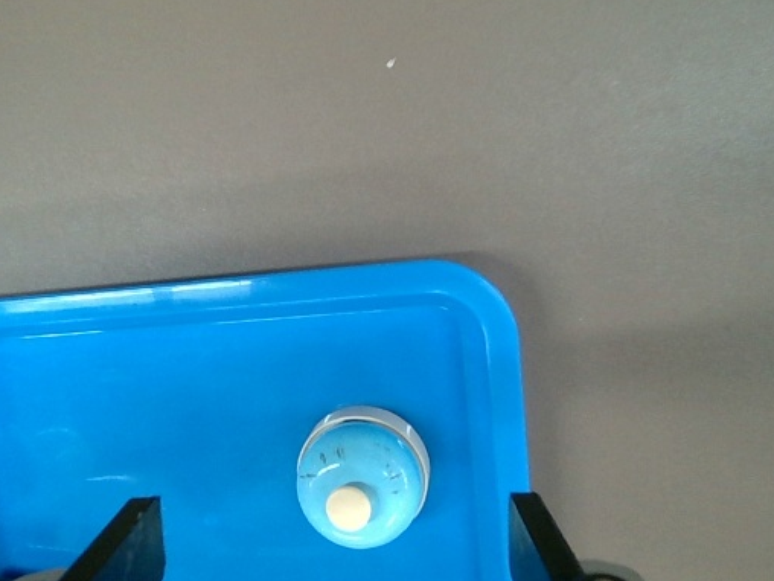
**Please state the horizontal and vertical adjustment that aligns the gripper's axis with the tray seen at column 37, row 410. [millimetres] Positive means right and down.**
-173, 25

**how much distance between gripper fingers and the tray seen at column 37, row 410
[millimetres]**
236

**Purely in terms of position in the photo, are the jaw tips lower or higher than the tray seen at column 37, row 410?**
lower

